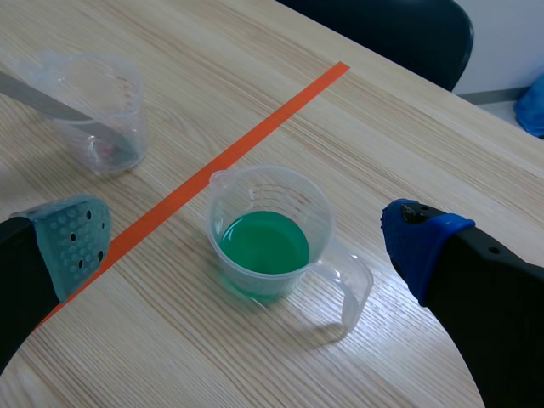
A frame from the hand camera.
[INFO] point 58,32 z-depth: 45.7 cm
[INFO] viewer distance to point 399,25: 51.8 cm
[INFO] closest between point 36,281 and point 430,354: point 36,281
[INFO] greater camera distance (point 342,142, point 491,241): point 342,142
[INFO] point 430,354 to point 399,25 straight line: 47.6 cm
[INFO] point 169,144 camera range: 37.5 cm
